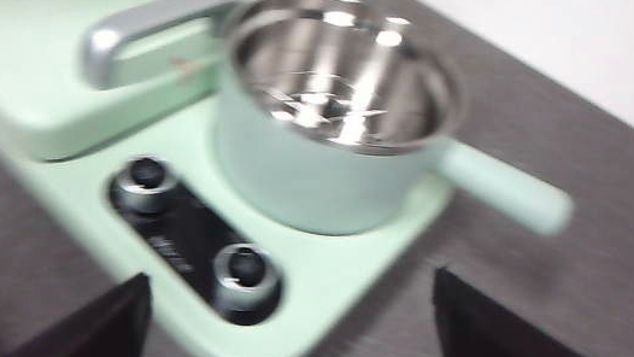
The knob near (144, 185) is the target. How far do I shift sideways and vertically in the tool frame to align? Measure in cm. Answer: 8.9 cm to the left and 6.1 cm down
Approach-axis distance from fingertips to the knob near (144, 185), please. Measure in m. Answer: 0.194 m
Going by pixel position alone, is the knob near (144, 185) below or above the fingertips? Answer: above
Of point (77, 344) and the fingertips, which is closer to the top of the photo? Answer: the fingertips
